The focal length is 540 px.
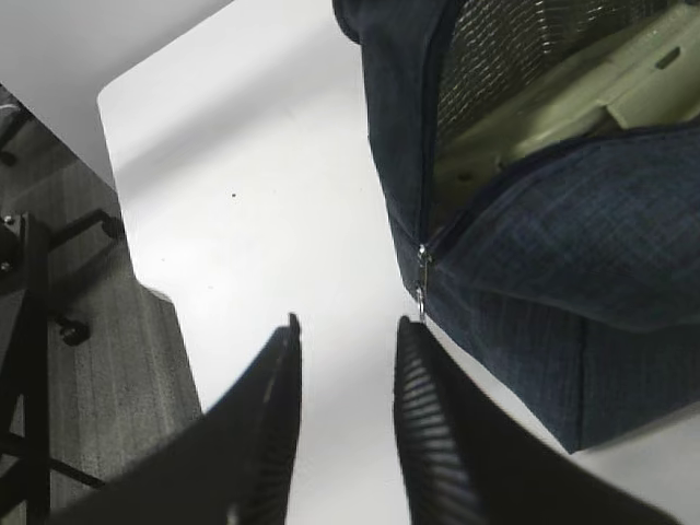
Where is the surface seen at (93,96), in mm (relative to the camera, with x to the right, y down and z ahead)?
(-366, -206, 764)

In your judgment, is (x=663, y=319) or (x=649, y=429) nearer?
(x=663, y=319)

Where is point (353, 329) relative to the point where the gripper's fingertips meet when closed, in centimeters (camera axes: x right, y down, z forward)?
(0.2, 2.7, 20.1)

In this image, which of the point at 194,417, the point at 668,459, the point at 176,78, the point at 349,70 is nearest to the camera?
the point at 668,459

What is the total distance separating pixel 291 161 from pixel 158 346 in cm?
127.1

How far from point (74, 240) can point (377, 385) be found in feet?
6.940

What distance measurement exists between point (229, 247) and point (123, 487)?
0.360 metres

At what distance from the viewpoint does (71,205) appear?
2.317 m

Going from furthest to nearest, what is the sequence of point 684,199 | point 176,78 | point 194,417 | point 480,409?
point 194,417, point 176,78, point 684,199, point 480,409

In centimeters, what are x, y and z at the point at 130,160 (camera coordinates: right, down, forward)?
(-23.4, -8.7, 56.9)

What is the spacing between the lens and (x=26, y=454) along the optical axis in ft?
1.397

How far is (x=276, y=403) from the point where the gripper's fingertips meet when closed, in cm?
3.7

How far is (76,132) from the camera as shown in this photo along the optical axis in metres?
0.785

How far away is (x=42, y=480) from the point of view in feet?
1.444

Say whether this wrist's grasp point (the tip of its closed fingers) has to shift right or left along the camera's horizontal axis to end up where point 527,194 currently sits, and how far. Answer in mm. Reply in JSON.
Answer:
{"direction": "right", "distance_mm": 44}

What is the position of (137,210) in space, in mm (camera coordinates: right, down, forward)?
(-200, -30, 502)

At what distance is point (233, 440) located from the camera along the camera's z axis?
0.074 meters

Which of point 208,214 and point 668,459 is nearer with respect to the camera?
point 668,459

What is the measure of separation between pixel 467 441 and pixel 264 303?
0.987 ft

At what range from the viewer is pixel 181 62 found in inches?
26.80

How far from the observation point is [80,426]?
4.840 ft

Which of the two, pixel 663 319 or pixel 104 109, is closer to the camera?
pixel 663 319

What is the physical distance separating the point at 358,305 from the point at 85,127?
0.633 meters

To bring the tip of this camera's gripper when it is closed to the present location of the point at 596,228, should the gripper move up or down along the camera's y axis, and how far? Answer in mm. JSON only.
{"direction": "up", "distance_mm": 29}

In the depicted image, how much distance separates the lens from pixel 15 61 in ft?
2.297

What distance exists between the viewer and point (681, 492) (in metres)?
0.213

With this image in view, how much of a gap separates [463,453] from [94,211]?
2221 mm
